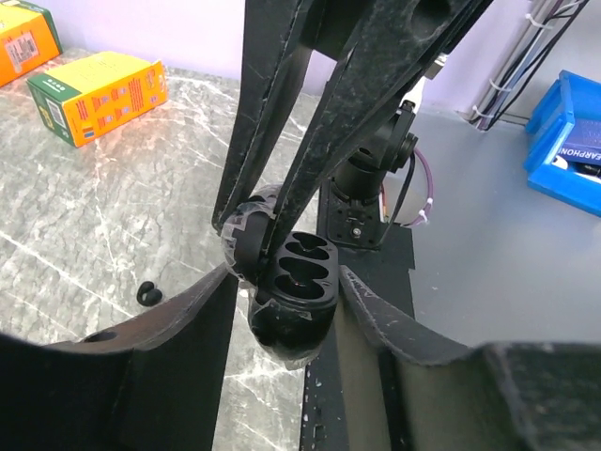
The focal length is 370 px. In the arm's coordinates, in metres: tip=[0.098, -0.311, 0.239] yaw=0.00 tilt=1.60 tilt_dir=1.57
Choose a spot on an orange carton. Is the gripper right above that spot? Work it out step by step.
Orange carton: at (88, 96)
Going straight down, the gripper lands at: (284, 271)
Offset right in the picture ≈ -0.242 m
Offset up in the picture ≈ 0.341 m
Picture right, in the arm's axes = (cos(yaw), sin(yaw)) = (cos(0.00), sin(0.00)) = (1.000, 0.000)
Picture up, in the arm's axes = (-sin(yaw), cos(yaw)) = (0.000, 1.000)
Move = offset right × picture right + offset up × picture up = -0.242 × (1.000, 0.000) + 0.341 × (0.000, 1.000) = (-0.242, 0.341) m
New position = tip + move = (0.098, -0.311) + (-0.242, 0.341) = (-0.144, 0.030) m
Distance to move = √((-0.242)² + 0.341²) = 0.418 m
Lined up (within 0.02 m)? 0.418 ≥ 0.02, so no
